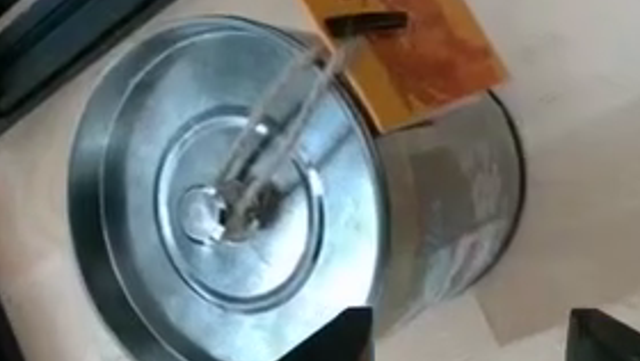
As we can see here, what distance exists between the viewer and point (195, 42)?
0.513ft

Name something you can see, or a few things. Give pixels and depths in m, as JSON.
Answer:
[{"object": "shiny metal can", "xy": [261, 204], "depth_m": 0.154}]

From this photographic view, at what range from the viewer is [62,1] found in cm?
26.8

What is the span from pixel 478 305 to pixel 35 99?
0.18 meters

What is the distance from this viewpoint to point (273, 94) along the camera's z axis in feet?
0.48

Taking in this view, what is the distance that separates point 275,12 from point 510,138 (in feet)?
0.28

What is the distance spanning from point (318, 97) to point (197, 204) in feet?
0.13

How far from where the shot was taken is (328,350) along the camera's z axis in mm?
87

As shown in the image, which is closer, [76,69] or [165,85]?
[165,85]

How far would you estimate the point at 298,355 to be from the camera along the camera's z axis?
86mm

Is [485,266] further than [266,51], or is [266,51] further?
[485,266]

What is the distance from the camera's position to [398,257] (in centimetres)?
14.6

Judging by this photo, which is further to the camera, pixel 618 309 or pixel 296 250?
pixel 618 309

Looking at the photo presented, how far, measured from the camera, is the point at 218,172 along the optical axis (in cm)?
16.0

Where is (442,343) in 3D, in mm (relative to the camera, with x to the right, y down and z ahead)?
(38, 50, 222)

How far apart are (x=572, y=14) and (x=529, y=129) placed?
0.03m

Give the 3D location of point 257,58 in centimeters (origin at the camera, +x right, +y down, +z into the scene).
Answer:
(-1.2, -2.4, 15.0)

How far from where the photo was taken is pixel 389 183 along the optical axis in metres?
0.14
